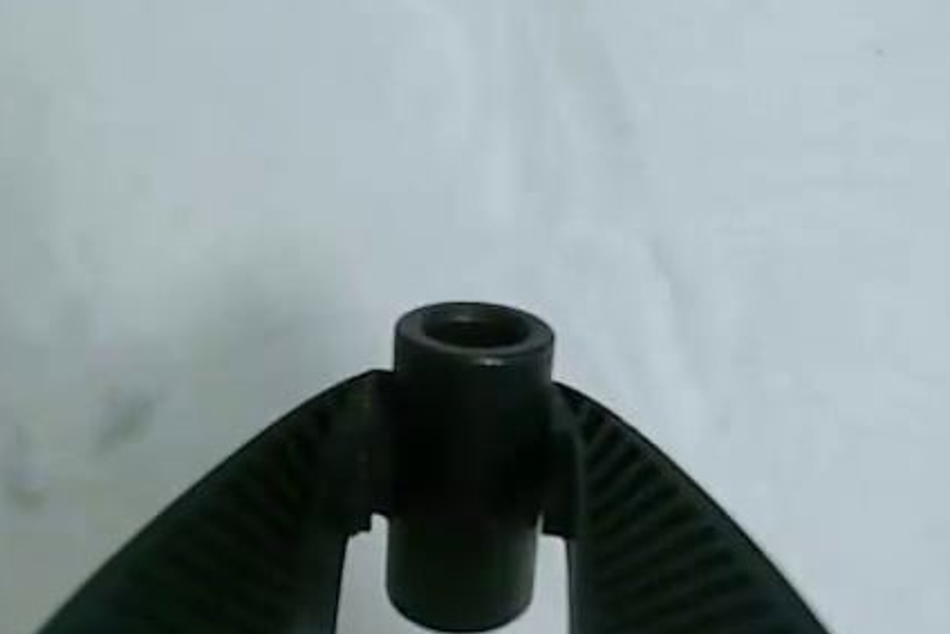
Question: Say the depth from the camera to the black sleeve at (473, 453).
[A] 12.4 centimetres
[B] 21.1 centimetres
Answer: A

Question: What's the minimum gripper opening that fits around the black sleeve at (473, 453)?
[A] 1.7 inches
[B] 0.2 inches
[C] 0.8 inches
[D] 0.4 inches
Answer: C

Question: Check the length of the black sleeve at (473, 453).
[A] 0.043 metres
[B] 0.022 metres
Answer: A

